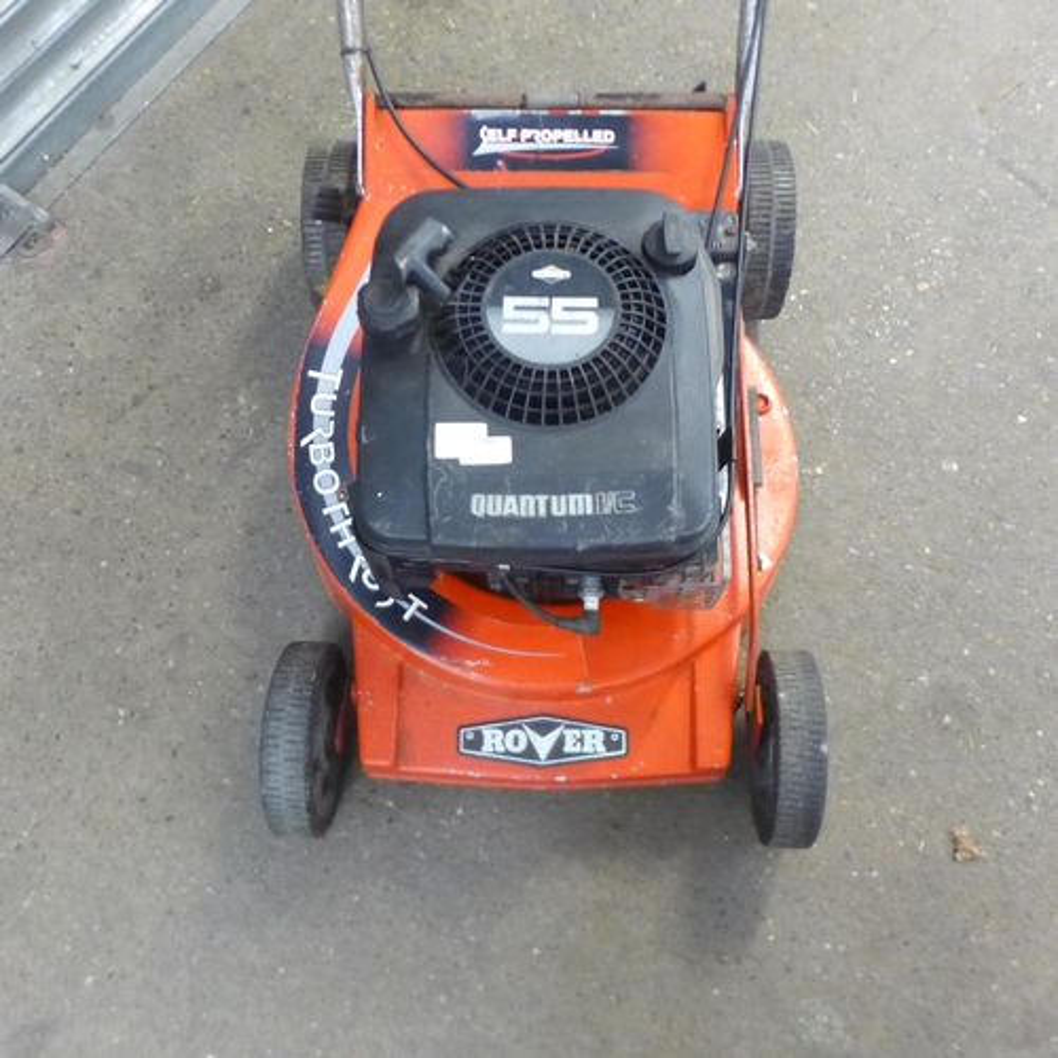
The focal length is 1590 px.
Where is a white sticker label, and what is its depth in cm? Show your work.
Position in the image: (470, 445)
Edges: (434, 436), (513, 453)
Span in the image = sqrt((513 - 434)^2 + (453 - 436)^2) = 81 px
Real span ≈ 6.2 cm
Distance from the camera = focal length * real span / span in the image = 1590 * 6.2 / 81 = 121.7 cm
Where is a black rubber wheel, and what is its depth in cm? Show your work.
Position in the image: (303, 739)
Edges: (295, 832), (312, 644)
Span in the image = sqrt((312 - 295)^2 + (832 - 644)^2) = 189 px
Real span ≈ 18.4 cm
Distance from the camera = focal length * real span / span in the image = 1590 * 18.4 / 189 = 154.8 cm
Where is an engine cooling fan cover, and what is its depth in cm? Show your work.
Position in the image: (551, 324)
Edges: (436, 335), (665, 314)
Span in the image = sqrt((665 - 436)^2 + (335 - 314)^2) = 230 px
Real span ≈ 18.1 cm
Distance from the camera = focal length * real span / span in the image = 1590 * 18.1 / 230 = 125.1 cm
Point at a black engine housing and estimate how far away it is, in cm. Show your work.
Position in the image: (540, 388)
Edges: (472, 570), (612, 193)
Span in the image = sqrt((612 - 472)^2 + (570 - 193)^2) = 402 px
Real span ≈ 31.5 cm
Distance from the camera = focal length * real span / span in the image = 1590 * 31.5 / 402 = 124.6 cm
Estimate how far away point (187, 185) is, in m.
1.93
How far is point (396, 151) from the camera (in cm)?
159.8
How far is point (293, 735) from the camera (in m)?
1.53
